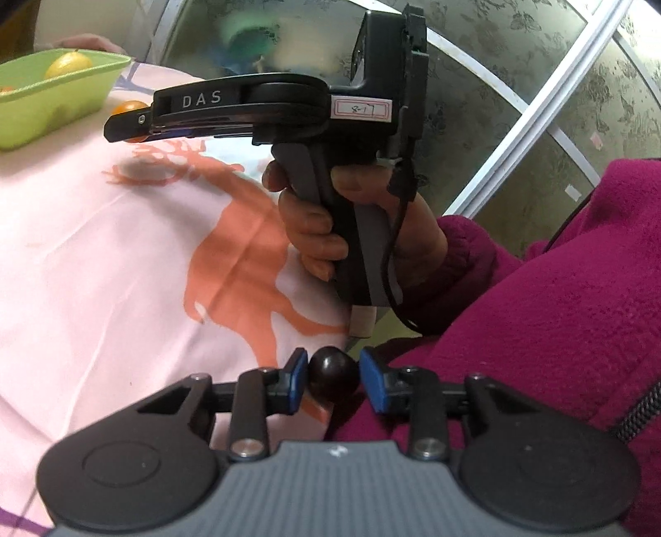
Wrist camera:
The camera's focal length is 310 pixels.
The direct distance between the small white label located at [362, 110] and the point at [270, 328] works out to 11.7 centimeters.
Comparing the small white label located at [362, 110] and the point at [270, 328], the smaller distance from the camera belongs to the small white label located at [362, 110].
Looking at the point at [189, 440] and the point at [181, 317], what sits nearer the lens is the point at [189, 440].
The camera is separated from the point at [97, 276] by 11.4 centimeters.
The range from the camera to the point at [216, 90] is 10.7 centimeters.
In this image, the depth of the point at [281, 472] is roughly 5.1 centimeters.
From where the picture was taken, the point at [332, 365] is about 14.1 centimeters away.
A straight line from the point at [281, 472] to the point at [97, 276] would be 12.7 centimeters long.
